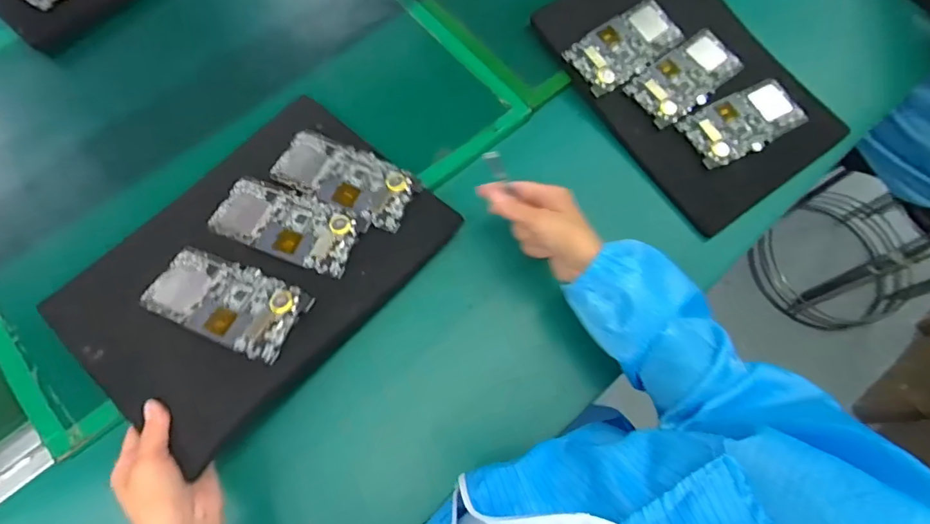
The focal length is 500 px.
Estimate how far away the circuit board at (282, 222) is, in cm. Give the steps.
Endpoints: (220, 203), (349, 254)
True size ≈ 14.2 cm
Size in the image = sqrt((349 - 220)^2 + (254 - 203)^2) = 139 px
Depth = focal length * true size / size in the image = 500 * 14.2 / 139 = 51.1 cm
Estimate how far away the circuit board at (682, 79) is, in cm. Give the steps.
Endpoints: (643, 108), (726, 48)
True size ≈ 12.7 cm
Size in the image = sqrt((726 - 643)^2 + (108 - 48)^2) = 102 px
Depth = focal length * true size / size in the image = 500 * 12.7 / 102 = 62.3 cm
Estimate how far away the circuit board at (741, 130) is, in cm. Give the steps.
Endpoints: (695, 150), (791, 98)
True size ≈ 13.1 cm
Size in the image = sqrt((791 - 695)^2 + (150 - 98)^2) = 109 px
Depth = focal length * true size / size in the image = 500 * 13.1 / 109 = 60.1 cm
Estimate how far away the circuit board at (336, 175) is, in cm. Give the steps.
Endpoints: (286, 149), (406, 204)
True size ≈ 14.3 cm
Size in the image = sqrt((406 - 286)^2 + (204 - 149)^2) = 132 px
Depth = focal length * true size / size in the image = 500 * 14.3 / 132 = 54.2 cm
